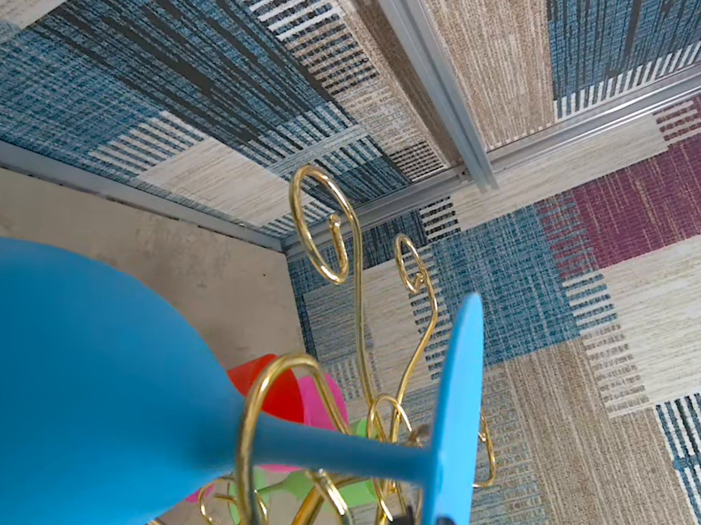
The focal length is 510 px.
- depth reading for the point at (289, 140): 64.6 centimeters
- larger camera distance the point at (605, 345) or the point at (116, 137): The point at (605, 345)
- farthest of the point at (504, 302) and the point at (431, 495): The point at (504, 302)
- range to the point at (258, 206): 79.3 centimeters
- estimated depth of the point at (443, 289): 87.6 centimeters
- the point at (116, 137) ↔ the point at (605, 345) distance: 70.1 centimeters
